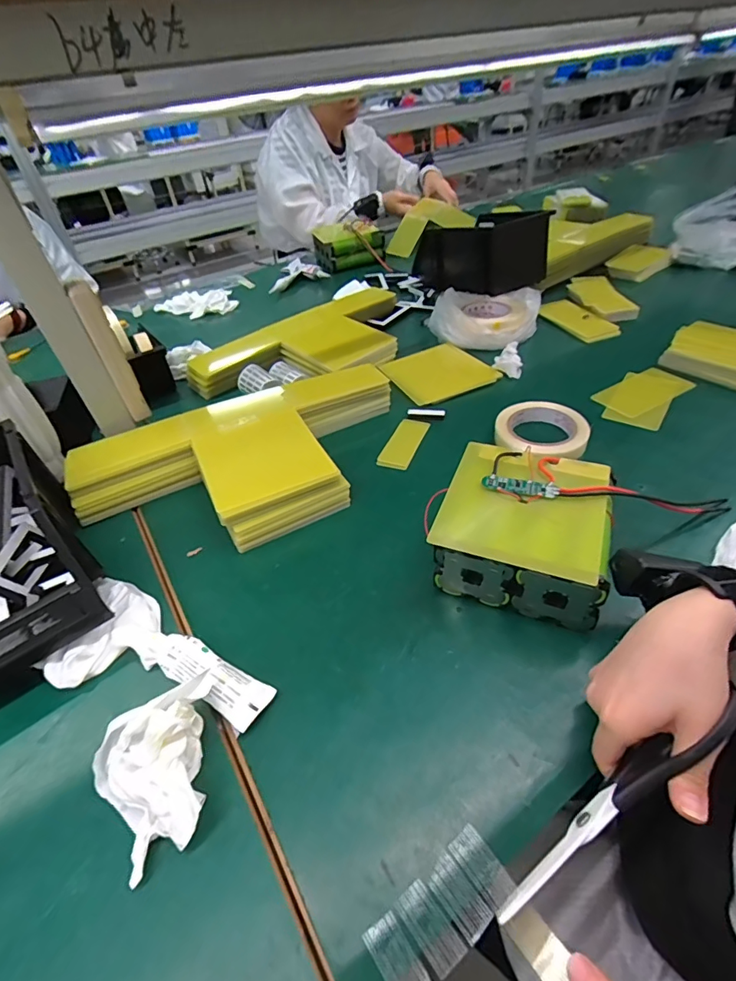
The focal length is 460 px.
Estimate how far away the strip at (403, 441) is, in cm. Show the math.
Edges: (416, 420), (390, 469)
Real size ≈ 7.4 cm
Size in the image = √((416 − 390)² + (469 − 420)²) = 55 px
Distance = focal length × real size ÷ size in the image = 460 × 7.4 ÷ 55 = 61.9 cm
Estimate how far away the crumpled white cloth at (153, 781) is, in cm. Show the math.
Edges: (208, 673), (131, 888)
Real size ≈ 16.1 cm
Size in the image = √((208 − 131)² + (888 − 673)²) = 228 px
Distance = focal length × real size ÷ size in the image = 460 × 16.1 ÷ 228 = 32.5 cm
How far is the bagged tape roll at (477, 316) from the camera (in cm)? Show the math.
Edges: (427, 321), (537, 319)
Real size ≈ 19.3 cm
Size in the image = √((537 − 427)² + (321 − 319)²) = 110 px
Distance = focal length × real size ÷ size in the image = 460 × 19.3 ÷ 110 = 80.7 cm
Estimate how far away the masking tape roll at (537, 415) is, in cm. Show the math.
Edges: (494, 423), (590, 434)
Real size ≈ 12.4 cm
Size in the image = √((590 − 494)² + (434 − 423)²) = 97 px
Distance = focal length × real size ÷ size in the image = 460 × 12.4 ÷ 97 = 58.8 cm
